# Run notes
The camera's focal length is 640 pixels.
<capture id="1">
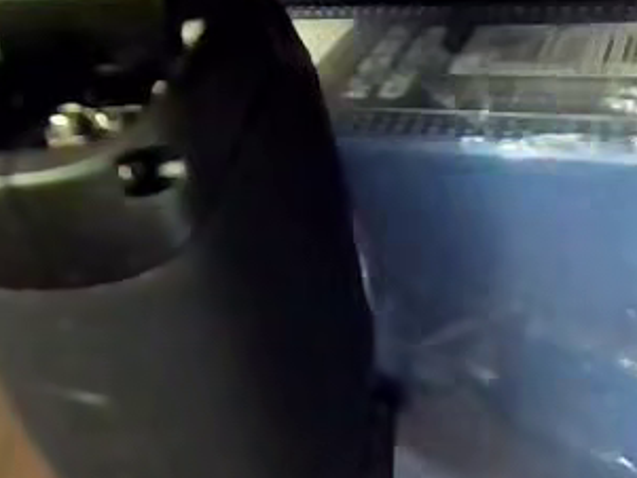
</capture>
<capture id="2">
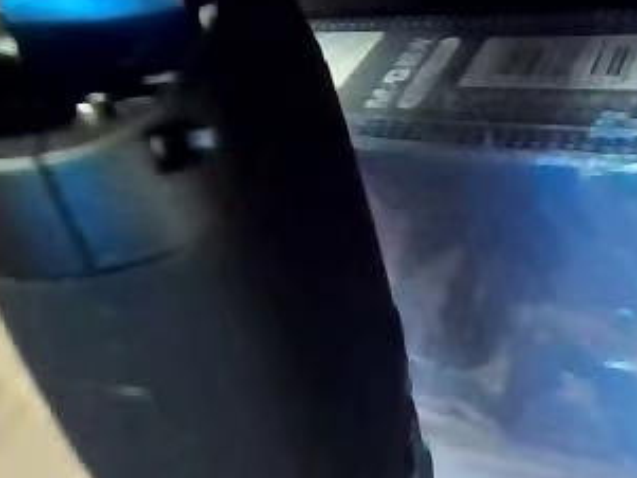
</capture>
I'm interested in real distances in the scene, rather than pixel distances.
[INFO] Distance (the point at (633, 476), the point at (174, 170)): 10.4cm
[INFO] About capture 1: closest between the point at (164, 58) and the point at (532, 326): the point at (164, 58)
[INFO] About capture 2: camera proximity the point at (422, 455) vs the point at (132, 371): the point at (132, 371)
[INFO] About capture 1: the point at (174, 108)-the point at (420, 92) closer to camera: the point at (174, 108)
